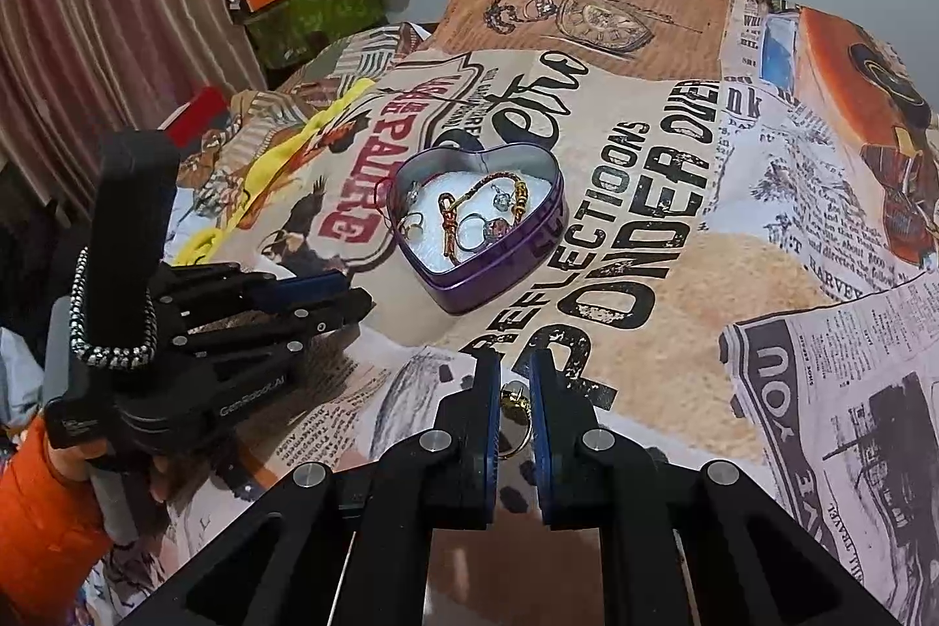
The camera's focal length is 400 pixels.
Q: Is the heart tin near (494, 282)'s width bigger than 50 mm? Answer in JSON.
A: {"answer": true}
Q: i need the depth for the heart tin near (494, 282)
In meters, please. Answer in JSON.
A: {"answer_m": 0.204}
